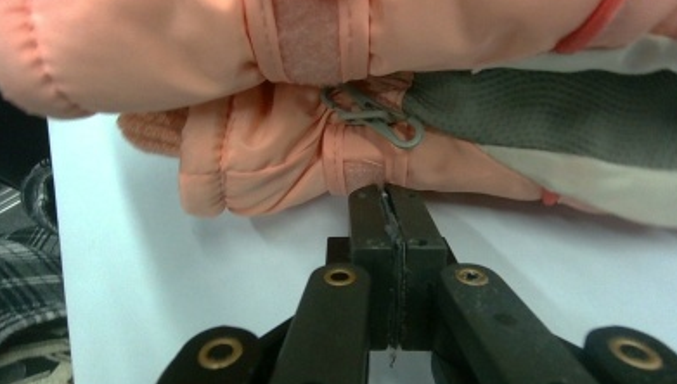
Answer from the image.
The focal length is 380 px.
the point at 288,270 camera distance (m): 0.127
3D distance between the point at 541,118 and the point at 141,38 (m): 0.103
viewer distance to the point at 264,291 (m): 0.124
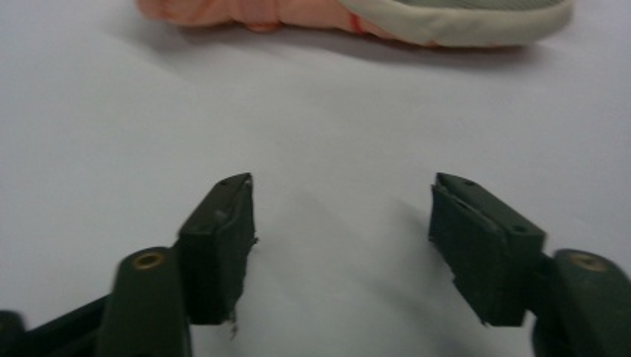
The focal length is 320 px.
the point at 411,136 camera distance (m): 0.149
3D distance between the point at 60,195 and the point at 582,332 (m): 0.173
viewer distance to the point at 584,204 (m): 0.131
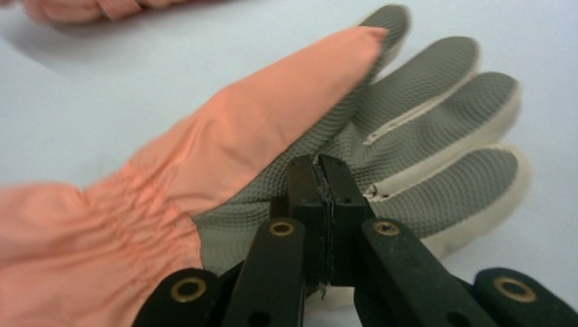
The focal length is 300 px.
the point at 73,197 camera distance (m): 0.135
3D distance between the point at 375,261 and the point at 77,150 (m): 0.173
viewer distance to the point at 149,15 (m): 0.216
